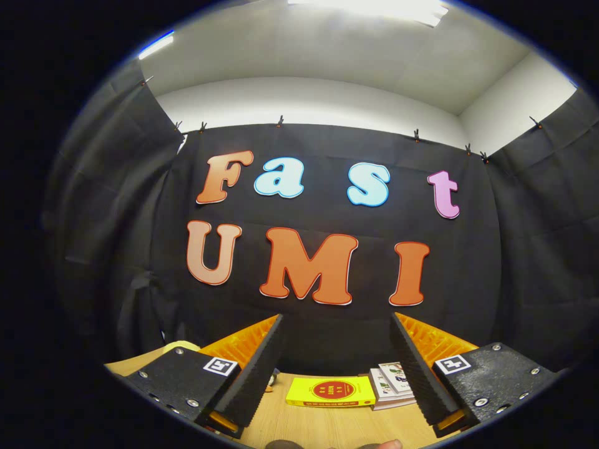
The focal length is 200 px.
Could you tell me how far apart the point at x=463, y=125 and the point at x=258, y=206 really are? My estimate is 87.8 in.
the depth at the point at x=457, y=307? Roughly 24.3 in from the viewpoint.
Along the viewing direction, how far away is the point at x=258, y=206? The point at x=258, y=206 sits about 34.8 in away.
